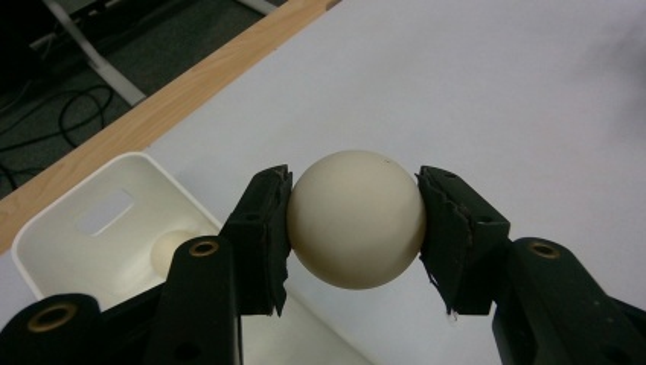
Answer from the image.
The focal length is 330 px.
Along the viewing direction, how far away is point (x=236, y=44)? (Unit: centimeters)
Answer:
48.5 centimeters
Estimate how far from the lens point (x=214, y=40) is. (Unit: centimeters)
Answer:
155.8 centimeters
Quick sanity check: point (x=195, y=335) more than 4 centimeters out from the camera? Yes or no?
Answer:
yes
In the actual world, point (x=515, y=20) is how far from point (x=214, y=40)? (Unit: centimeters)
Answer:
144.7 centimeters
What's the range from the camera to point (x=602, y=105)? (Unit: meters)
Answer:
0.334 meters
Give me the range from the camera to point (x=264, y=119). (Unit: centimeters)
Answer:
36.9 centimeters
